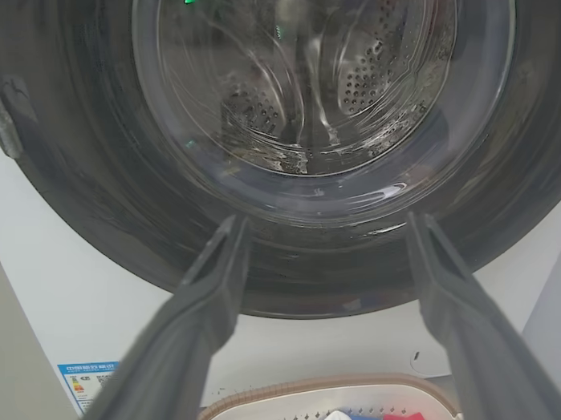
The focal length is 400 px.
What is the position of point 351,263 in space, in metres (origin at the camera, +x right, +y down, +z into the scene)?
(0.068, 0.053, 0.384)

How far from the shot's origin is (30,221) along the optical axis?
37.7 cm

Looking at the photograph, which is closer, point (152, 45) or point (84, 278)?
point (152, 45)

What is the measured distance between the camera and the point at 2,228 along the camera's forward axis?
382 mm

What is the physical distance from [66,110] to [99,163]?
0.045 meters

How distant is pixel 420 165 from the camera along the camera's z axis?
38.5cm

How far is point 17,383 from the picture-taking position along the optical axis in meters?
0.641

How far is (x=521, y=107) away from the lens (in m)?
0.311

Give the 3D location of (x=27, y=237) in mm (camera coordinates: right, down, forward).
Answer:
(-225, 25, 388)

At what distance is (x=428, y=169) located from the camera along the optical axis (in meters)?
0.378

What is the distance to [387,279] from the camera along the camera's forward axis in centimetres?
38.7

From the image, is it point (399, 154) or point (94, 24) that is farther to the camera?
point (399, 154)

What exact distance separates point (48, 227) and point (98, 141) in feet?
0.366

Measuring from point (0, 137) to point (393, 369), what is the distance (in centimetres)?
50.9

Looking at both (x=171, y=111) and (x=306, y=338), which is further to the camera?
(x=306, y=338)

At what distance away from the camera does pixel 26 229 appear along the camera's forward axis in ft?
1.255

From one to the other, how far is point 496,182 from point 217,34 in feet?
0.924

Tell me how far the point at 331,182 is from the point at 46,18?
0.876 feet

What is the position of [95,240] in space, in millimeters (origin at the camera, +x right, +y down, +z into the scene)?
(-153, 25, 356)

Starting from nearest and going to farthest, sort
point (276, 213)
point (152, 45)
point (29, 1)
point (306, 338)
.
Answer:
point (29, 1) → point (152, 45) → point (276, 213) → point (306, 338)

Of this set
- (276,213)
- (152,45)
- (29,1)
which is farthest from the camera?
(276,213)

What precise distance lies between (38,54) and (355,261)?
0.976ft

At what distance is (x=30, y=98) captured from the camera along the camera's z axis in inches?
11.41
